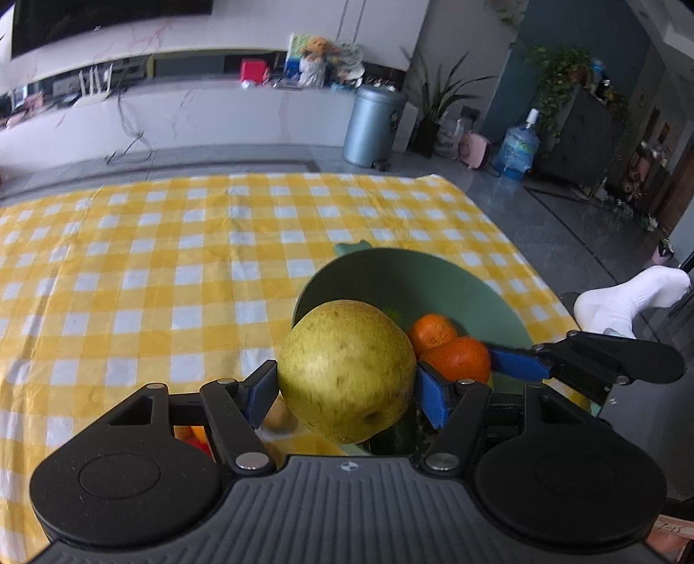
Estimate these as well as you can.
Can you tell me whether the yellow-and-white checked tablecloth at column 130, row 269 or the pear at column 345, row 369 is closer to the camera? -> The pear.
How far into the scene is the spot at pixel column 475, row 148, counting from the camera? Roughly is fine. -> 74 inches.
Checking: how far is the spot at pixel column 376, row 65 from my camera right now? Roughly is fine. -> 62 inches.
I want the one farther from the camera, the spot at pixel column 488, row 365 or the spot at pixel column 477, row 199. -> The spot at pixel column 477, row 199.
